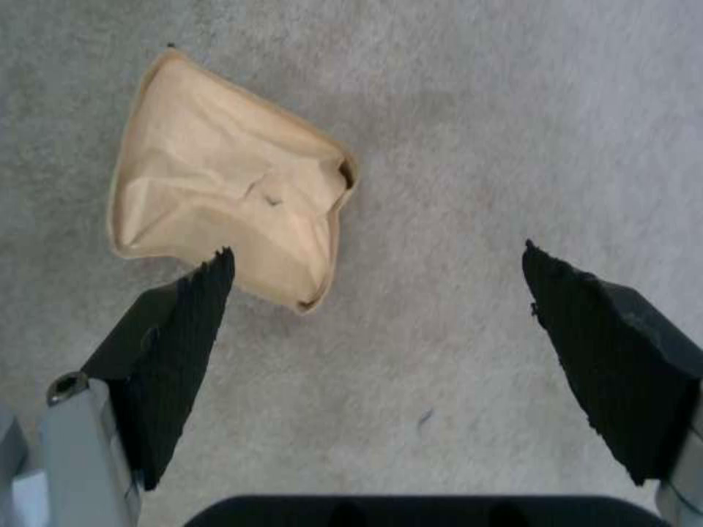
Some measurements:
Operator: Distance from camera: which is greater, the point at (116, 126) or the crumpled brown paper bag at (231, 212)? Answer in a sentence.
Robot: When the point at (116, 126) and the crumpled brown paper bag at (231, 212) are compared by camera distance, the farther is the point at (116, 126).
